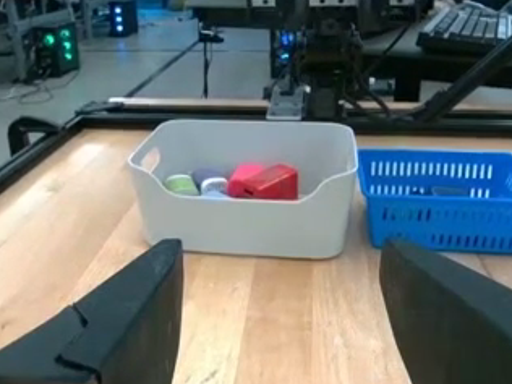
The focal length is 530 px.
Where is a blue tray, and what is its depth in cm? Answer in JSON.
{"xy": [462, 201], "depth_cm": 41.9}
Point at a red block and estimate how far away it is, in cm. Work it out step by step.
Pixel: (271, 183)
Edge pixels: (242, 182), (297, 182)
Apparent span = 297 - 242 = 55 px
Actual span ~ 5.2 cm
Depth = focal length * actual span / apparent span = 530 * 5.2 / 55 = 50.1 cm
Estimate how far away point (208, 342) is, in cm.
35.8
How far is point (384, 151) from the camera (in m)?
0.531
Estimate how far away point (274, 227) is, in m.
0.433
